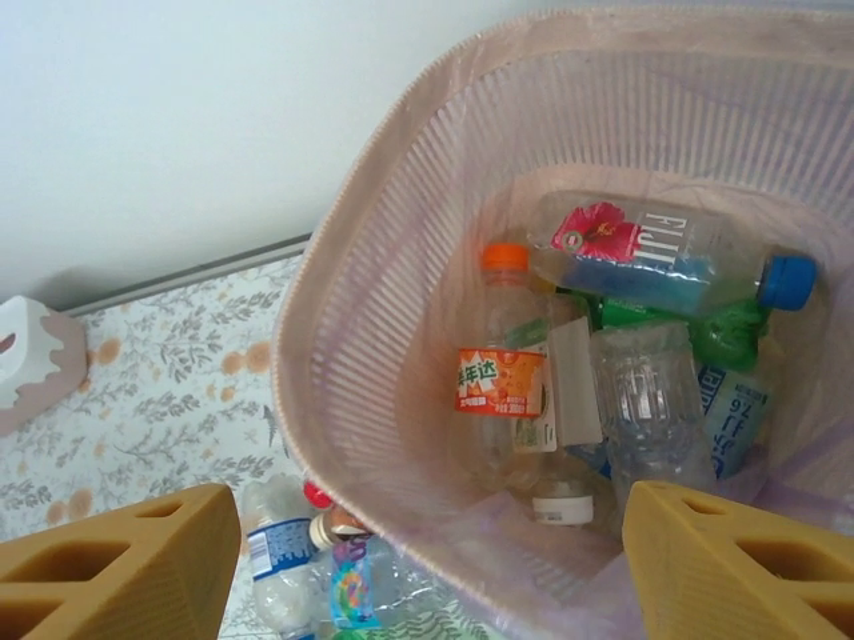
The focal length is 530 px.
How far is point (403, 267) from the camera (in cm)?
28.3
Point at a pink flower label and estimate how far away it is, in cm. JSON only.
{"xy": [667, 254], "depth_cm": 31.0}
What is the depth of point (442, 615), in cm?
44.4
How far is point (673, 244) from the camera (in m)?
0.310
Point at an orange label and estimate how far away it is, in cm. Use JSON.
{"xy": [505, 367], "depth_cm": 32.5}
